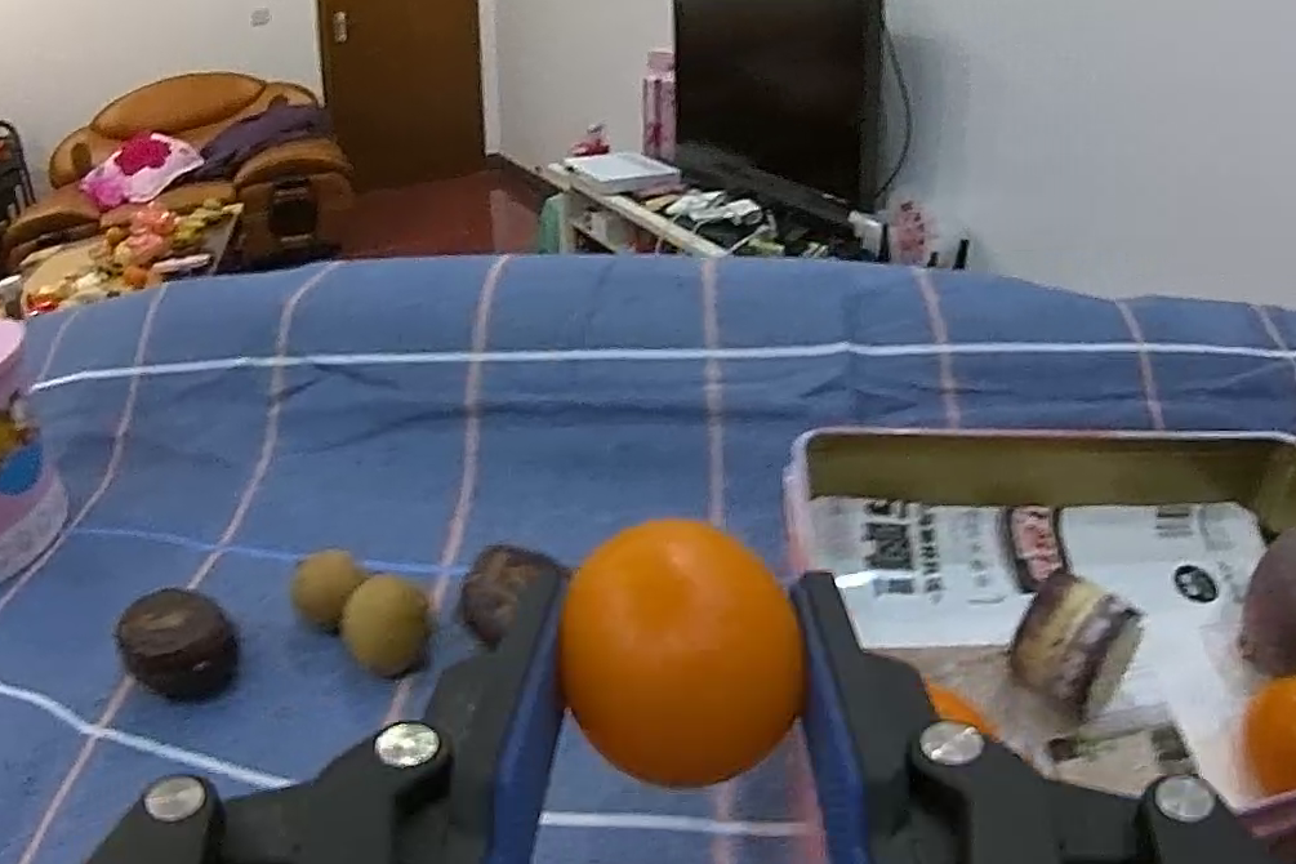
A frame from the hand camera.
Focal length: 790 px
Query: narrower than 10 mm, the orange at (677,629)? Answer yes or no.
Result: no
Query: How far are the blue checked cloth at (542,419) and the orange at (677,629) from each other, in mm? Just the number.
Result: 201
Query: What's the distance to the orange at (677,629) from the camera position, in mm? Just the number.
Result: 98
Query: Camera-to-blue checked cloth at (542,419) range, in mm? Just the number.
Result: 292
